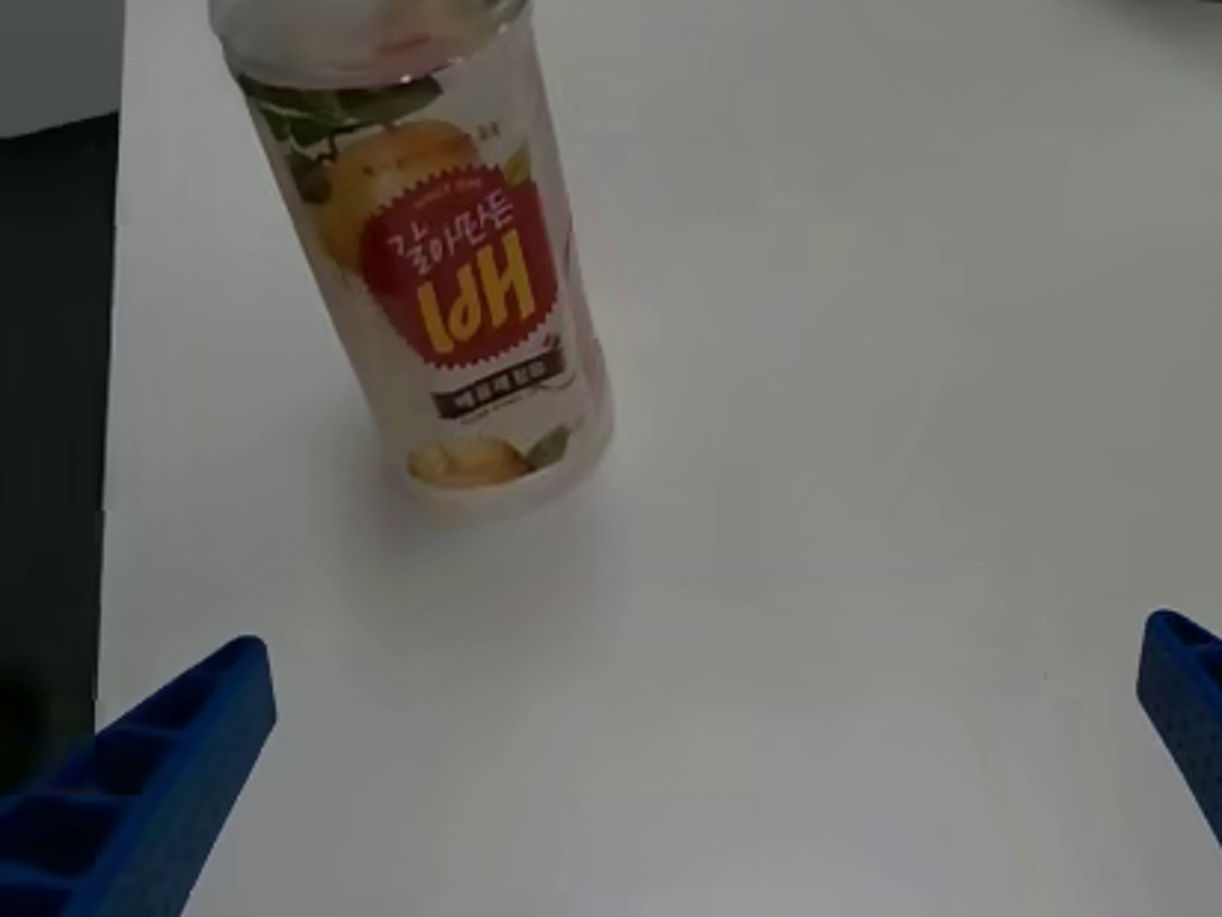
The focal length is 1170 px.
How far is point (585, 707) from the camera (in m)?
0.28
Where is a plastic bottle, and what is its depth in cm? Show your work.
Pixel: (455, 262)
Opposite edges: (244, 106), (535, 47)
Size in pixels = sqrt((535 - 244)^2 + (106 - 47)^2) = 297 px
Physical size ≈ 6.2 cm
Distance = focal length * physical size / size in pixels = 1170 * 6.2 / 297 = 24.4 cm
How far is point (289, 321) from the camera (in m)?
0.39
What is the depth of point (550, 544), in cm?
31.3
